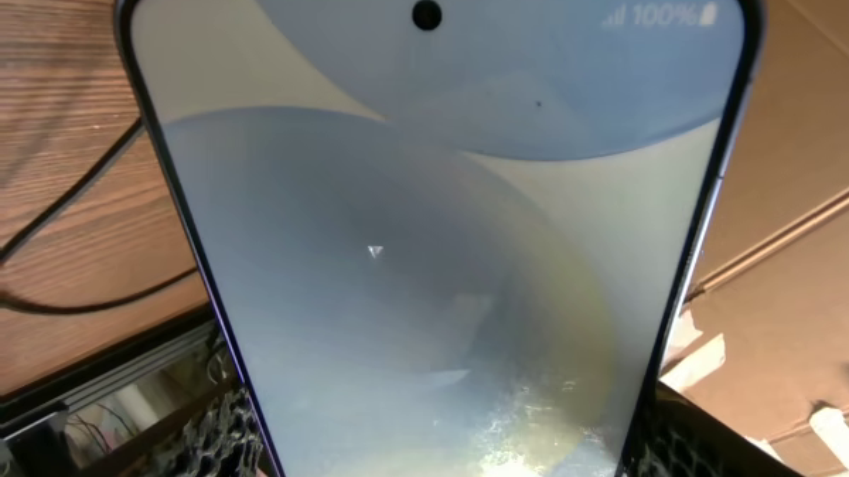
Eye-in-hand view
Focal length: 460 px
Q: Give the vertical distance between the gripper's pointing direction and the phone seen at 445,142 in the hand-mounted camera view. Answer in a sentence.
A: Shift 2.2 in up to line up.
